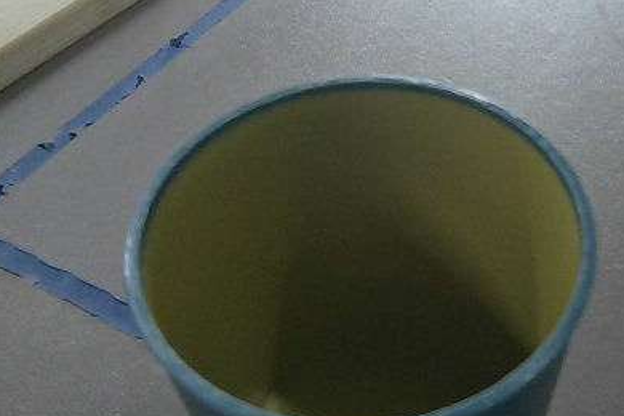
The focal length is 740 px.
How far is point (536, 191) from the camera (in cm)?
14.6
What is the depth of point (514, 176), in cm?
15.0
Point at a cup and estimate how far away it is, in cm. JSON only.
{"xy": [383, 220], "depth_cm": 17.4}
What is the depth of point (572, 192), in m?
0.135
